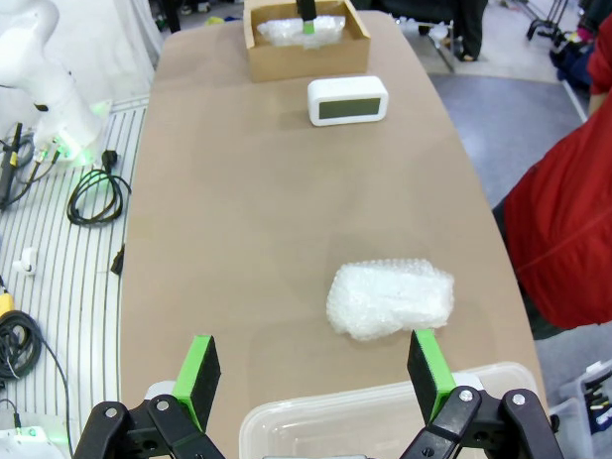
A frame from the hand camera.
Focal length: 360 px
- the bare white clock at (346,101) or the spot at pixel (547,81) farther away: The spot at pixel (547,81)
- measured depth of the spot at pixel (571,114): 200.2 cm
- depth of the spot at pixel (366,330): 39.9 cm
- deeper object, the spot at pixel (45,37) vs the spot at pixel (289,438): The spot at pixel (45,37)
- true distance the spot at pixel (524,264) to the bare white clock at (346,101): 47.4 cm
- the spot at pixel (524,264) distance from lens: 64.0 cm
